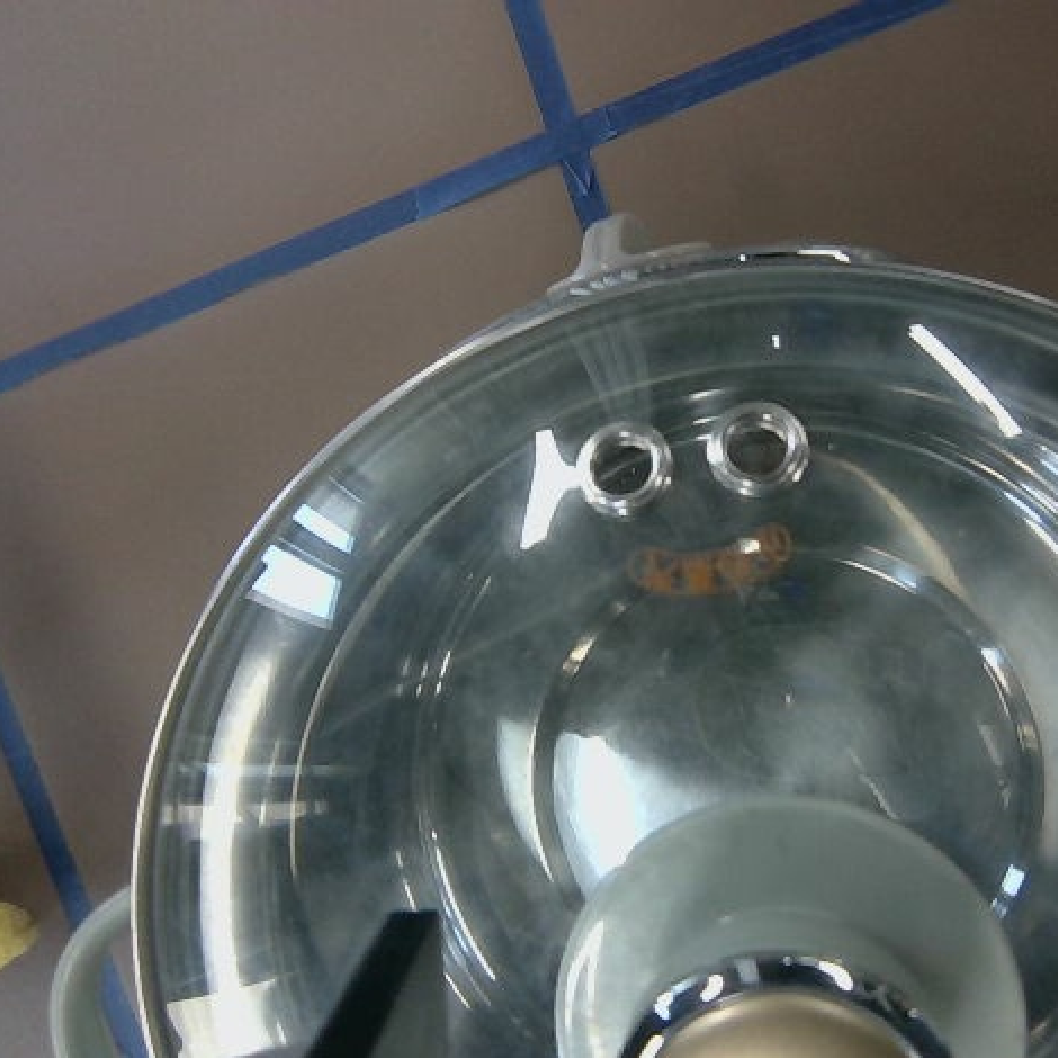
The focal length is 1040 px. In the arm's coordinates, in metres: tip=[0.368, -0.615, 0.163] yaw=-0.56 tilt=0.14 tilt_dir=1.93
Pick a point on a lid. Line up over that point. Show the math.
Lid: at (568, 676)
Where the gripper would land: (754, 924)
Offset right in the image: about -0.052 m
Offset up in the image: about 0.023 m
Image right, in the arm's axes = (cos(yaw), sin(yaw)) = (cos(-0.56), sin(-0.56)) = (0.847, -0.531)
Image up, in the arm's axes = (-sin(yaw), cos(yaw)) = (0.531, 0.847)
Move = offset right * image right + offset up * image up = -0.052 * (0.847, -0.531) + 0.023 * (0.531, 0.847) = (-0.032, 0.047) m
Target = tip + move = (0.368, -0.615) + (-0.032, 0.047) = (0.336, -0.568) m
Distance to move = sqrt((-0.032)^2 + 0.047^2) = 0.057 m
Lined up before moving (within 0.02 m)? 0.057 >= 0.02, so no
